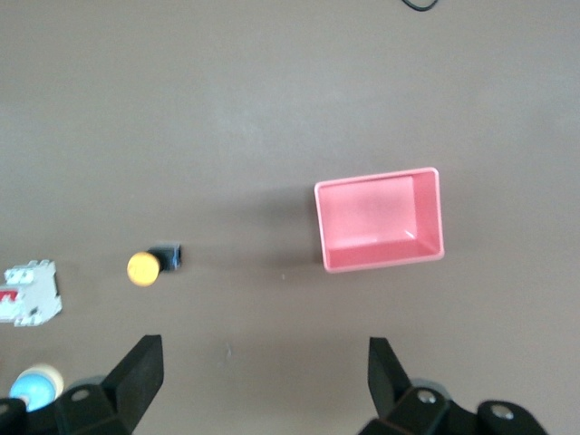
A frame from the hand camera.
**Question:** Give the 3D distance separating point <204, 206> and point <257, 217>.
**Answer:** Approximately 7.6 centimeters

**Question:** Are the camera and point <204, 206> separated by more than 100 centimeters? Write 1 for yes and 0 for no.
**Answer:** 0

**Question:** Looking at this photo, what's the depth of point <337, 133>?
**Answer:** Approximately 46.8 centimeters

**Question:** How far does the camera sit from point <36, 40>?
**Answer:** Approximately 45.5 centimeters

**Question:** What's the camera depth reading for point <153, 285>?
**Answer:** Approximately 50.6 centimeters

**Question:** Say the depth of point <38, 203>.
**Answer:** Approximately 48.9 centimeters

**Question:** does point <13, 226> exceed 21 centimeters in distance from the camera
Write 1 for yes and 0 for no.
**Answer:** 1

